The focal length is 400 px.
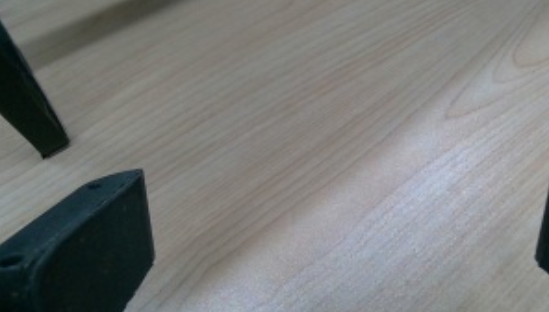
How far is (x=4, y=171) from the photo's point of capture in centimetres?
18.7

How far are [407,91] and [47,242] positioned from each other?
0.15m

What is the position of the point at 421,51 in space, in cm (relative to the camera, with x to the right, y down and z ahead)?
(7.1, -5.0, 18.9)

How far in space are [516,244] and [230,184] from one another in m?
0.10

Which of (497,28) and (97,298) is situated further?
(497,28)

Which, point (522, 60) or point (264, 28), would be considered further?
point (264, 28)

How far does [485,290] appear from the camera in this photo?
0.11 m

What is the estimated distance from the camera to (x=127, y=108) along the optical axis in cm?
20.2

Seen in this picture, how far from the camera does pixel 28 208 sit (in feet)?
0.55

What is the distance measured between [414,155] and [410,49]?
0.07 metres

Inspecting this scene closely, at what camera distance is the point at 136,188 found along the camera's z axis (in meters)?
0.09

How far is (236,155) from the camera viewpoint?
16.6cm

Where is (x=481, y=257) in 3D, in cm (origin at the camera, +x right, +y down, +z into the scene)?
(6.3, 3.1, 11.7)

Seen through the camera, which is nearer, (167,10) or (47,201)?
(47,201)

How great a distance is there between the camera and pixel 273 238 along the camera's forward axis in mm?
136

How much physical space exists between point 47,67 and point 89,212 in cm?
20.3

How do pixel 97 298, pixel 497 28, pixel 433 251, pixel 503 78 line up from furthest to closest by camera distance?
1. pixel 497 28
2. pixel 503 78
3. pixel 433 251
4. pixel 97 298

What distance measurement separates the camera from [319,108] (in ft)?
0.57

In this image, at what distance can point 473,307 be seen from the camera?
0.11 meters

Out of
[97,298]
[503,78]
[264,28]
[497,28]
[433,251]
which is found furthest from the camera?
[264,28]

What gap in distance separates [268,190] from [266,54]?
0.290 ft

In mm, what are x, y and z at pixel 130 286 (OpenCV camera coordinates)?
(-31, 28, 88)

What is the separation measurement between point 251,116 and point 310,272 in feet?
0.26
